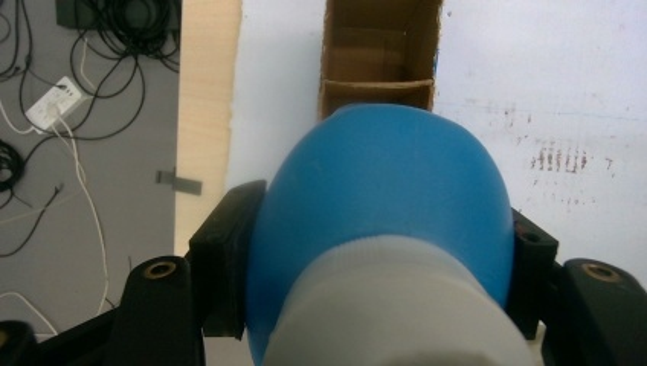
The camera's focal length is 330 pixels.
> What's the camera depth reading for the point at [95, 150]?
48.6 in.
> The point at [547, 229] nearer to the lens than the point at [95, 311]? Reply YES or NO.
YES.
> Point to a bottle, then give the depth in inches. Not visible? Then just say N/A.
[382, 221], 2.7 in
